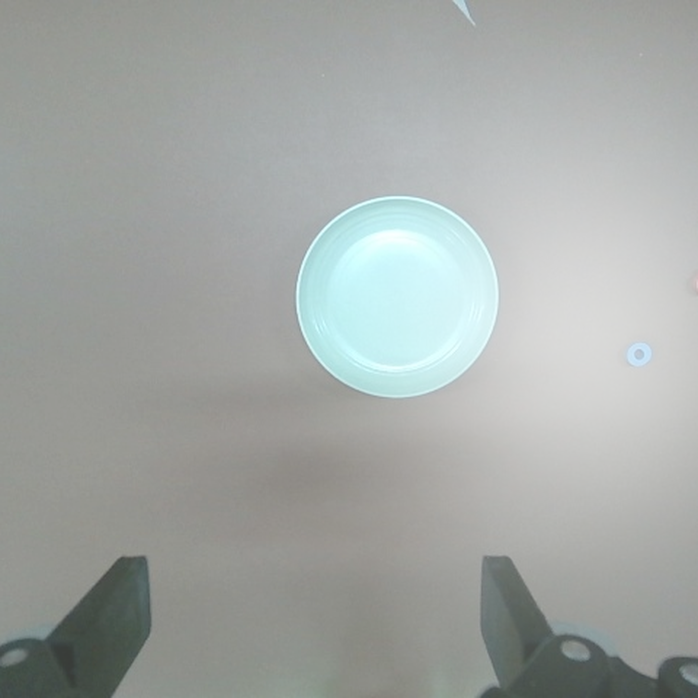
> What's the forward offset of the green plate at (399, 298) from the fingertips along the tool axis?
415 mm.
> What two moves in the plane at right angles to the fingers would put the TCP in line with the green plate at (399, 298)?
Right by 57 mm, up by 83 mm.
